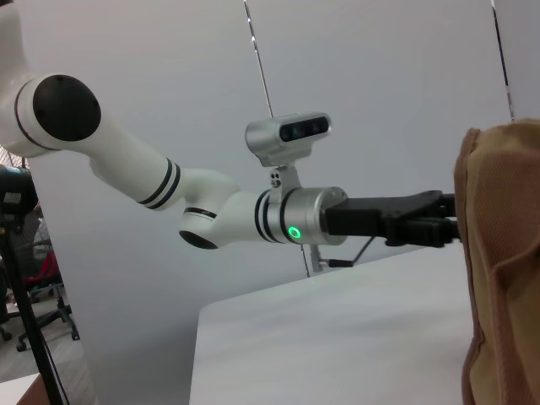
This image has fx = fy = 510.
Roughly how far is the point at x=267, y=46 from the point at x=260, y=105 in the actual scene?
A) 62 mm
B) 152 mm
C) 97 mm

C)

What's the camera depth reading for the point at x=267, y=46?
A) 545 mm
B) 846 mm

B)

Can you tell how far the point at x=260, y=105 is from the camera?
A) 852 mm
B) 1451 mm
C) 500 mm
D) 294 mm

A)

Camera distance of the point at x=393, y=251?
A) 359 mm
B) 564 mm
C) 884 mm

C)

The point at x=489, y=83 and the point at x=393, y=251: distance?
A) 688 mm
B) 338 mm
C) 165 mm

B)

